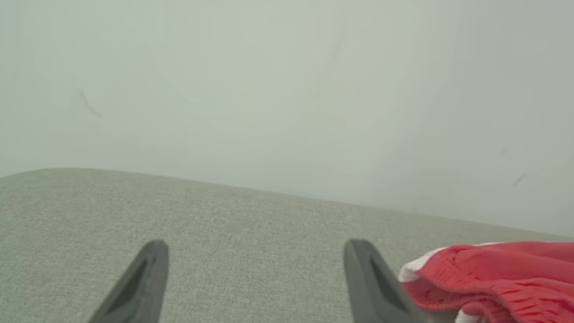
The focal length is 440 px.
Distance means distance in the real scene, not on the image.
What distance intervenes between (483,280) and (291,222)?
160 millimetres

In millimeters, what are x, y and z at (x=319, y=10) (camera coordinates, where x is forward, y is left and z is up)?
(543, -36, 171)

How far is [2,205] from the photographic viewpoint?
35.6 centimetres

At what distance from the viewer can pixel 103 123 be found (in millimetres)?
593

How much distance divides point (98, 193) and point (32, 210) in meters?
0.06

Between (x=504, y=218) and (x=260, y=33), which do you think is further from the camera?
(x=504, y=218)

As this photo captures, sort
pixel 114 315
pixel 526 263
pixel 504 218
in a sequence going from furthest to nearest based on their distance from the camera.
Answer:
1. pixel 504 218
2. pixel 526 263
3. pixel 114 315

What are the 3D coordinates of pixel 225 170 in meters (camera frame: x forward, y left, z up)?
(0.605, 0.085, -0.013)

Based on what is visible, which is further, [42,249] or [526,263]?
[42,249]

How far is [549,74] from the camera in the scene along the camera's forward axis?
1.818ft

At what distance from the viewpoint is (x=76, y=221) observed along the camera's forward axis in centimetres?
33.5

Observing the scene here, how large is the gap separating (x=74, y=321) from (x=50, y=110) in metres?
0.45

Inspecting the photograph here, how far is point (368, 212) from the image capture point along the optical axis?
42.1 cm

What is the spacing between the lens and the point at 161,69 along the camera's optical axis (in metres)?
0.57

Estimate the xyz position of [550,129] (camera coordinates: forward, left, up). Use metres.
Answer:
(0.573, -0.325, 0.037)

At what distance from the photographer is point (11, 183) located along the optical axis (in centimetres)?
40.2

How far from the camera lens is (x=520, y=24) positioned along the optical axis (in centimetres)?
53.9

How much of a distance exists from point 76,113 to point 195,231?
0.35m

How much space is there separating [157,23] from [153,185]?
0.23m

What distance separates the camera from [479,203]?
605 millimetres

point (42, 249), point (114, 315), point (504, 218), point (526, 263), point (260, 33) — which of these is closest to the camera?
point (114, 315)

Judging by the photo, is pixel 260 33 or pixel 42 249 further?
pixel 260 33

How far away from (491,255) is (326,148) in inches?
13.20
